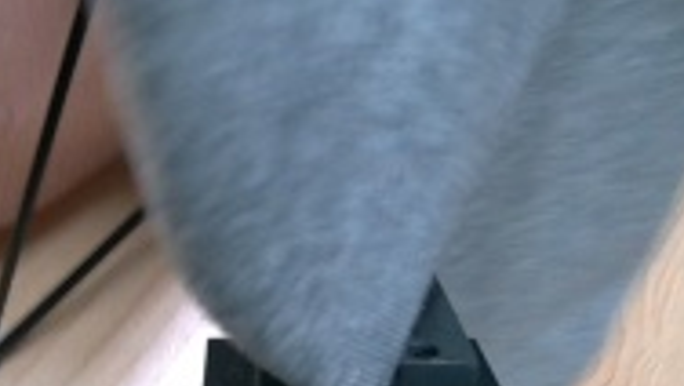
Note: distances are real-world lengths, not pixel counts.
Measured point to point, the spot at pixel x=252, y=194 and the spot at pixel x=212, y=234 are 0.6 cm apart.
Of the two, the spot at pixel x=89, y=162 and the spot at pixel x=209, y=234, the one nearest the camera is the spot at pixel x=209, y=234.
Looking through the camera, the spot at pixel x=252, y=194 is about 7.7 cm away.
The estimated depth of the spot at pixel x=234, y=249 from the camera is 7.8 cm.
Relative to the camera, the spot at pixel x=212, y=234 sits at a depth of 7.8 cm.
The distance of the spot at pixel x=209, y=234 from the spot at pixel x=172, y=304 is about 15.5 cm.
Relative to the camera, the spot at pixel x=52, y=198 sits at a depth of 22.7 cm.
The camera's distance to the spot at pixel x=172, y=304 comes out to 22.6 cm.
